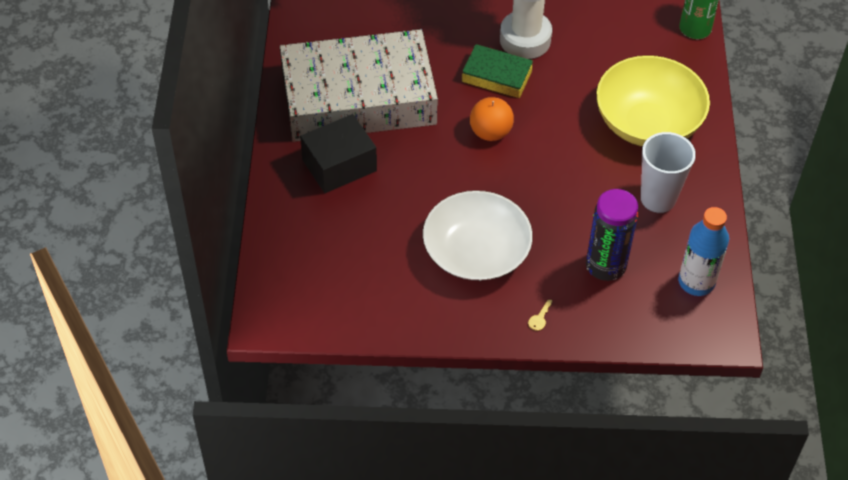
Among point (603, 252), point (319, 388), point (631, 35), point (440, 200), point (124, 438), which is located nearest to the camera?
point (124, 438)

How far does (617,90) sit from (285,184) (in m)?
0.544

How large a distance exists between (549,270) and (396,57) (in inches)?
16.89

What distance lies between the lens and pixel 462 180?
227.8 centimetres

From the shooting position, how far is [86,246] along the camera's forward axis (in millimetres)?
2971

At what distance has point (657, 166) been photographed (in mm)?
2243

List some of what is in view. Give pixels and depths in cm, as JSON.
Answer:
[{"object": "box", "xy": [338, 153], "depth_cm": 223.1}, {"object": "cup", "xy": [664, 170], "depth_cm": 224.9}]

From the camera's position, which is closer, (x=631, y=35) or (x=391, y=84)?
(x=391, y=84)

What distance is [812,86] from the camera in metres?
3.241

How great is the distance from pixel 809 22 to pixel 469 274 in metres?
1.527

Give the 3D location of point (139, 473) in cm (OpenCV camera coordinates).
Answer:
(-21.7, 17.8, 114.3)

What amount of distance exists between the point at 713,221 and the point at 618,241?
134 millimetres

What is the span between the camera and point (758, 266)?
9.719 feet

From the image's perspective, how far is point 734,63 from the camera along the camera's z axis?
3277 millimetres

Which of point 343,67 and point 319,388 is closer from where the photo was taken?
point 343,67

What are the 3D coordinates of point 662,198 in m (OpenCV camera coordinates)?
(0.352, -0.061, 2.212)

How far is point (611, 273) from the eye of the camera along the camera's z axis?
2.152 metres

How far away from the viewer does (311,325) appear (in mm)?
2123
